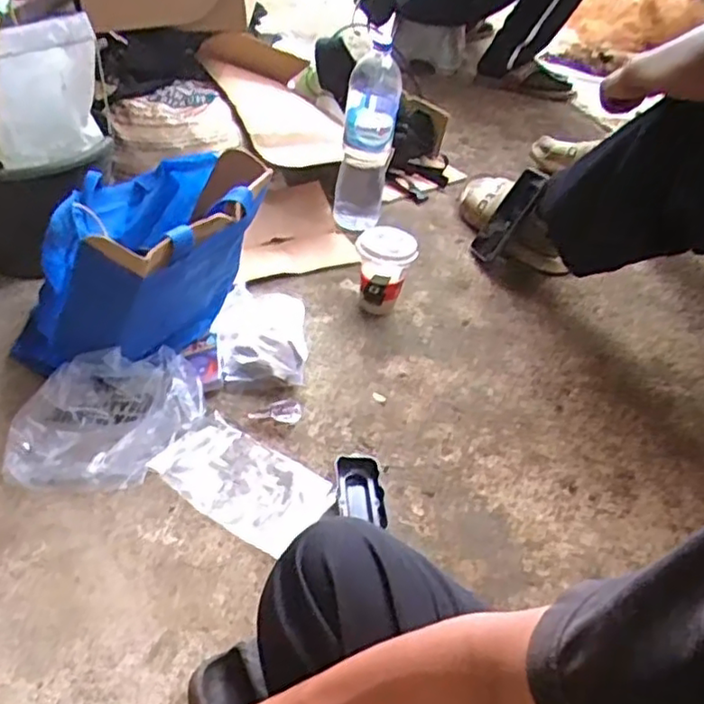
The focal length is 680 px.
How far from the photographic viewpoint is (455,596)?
0.479 metres

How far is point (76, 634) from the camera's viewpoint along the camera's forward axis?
0.630 m

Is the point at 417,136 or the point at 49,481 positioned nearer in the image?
the point at 49,481

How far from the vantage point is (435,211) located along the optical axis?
4.391 ft

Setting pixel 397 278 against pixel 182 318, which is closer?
pixel 182 318

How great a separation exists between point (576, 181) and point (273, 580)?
2.582ft

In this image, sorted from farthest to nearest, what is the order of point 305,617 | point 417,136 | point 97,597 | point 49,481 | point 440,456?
1. point 417,136
2. point 440,456
3. point 49,481
4. point 97,597
5. point 305,617

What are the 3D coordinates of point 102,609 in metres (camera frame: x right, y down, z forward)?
(-0.241, 0.248, 0.652)

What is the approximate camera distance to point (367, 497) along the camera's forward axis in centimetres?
77.2

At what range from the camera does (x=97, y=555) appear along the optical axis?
693mm

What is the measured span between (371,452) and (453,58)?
5.176ft

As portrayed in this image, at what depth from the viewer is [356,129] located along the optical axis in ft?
3.725

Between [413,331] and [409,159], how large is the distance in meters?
0.556

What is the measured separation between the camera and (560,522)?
790mm

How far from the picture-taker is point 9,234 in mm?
950

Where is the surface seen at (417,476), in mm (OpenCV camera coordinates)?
(79, 150, 817)

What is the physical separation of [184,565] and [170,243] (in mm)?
338

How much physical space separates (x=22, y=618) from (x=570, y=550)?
57.2 centimetres

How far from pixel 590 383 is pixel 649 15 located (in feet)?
5.655

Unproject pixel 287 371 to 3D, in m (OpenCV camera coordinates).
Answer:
(-0.085, 0.026, 0.893)

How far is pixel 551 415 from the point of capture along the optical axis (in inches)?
36.24

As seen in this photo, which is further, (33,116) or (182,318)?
(33,116)

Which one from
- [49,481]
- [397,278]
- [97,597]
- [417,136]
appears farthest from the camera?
[417,136]
